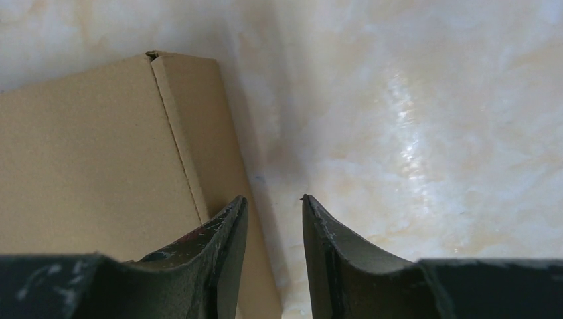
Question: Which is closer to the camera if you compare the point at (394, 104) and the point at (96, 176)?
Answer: The point at (96, 176)

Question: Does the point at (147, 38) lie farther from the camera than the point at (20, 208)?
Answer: Yes

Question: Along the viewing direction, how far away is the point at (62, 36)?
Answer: Approx. 18cm

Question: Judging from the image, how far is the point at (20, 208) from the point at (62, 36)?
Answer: Approx. 11cm

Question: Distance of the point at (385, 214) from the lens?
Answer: Approx. 18cm

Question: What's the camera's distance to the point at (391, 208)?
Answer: Approx. 18cm

